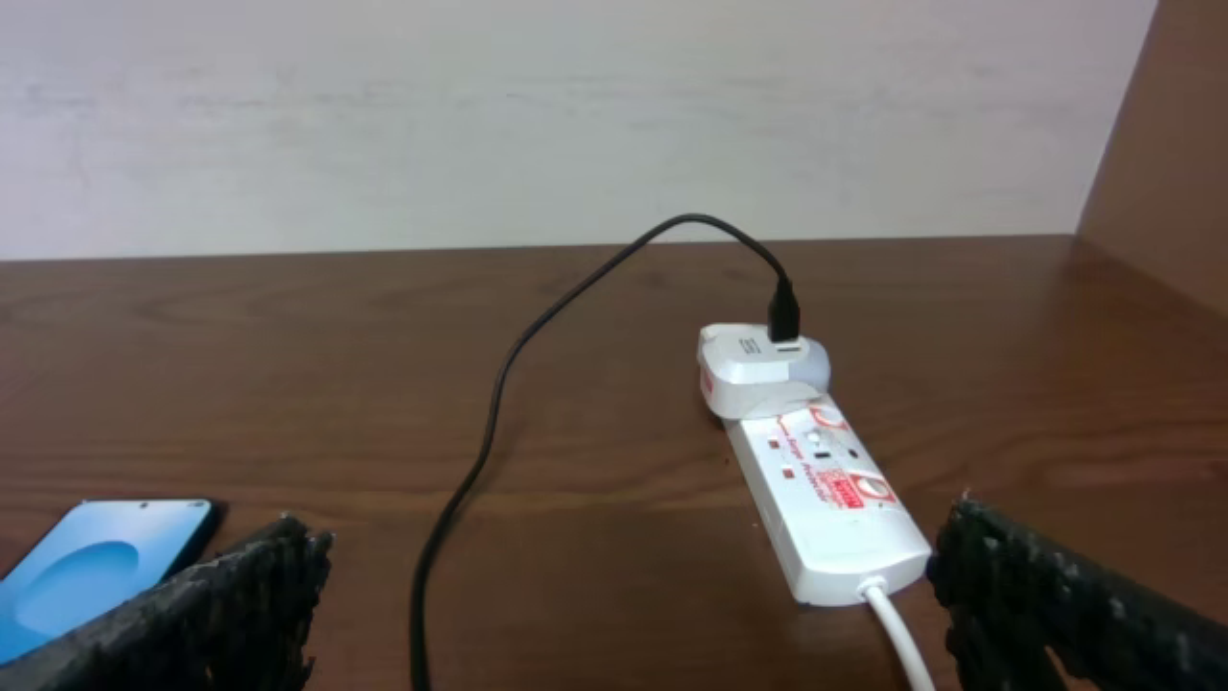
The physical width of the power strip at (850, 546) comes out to 0.067 metres.
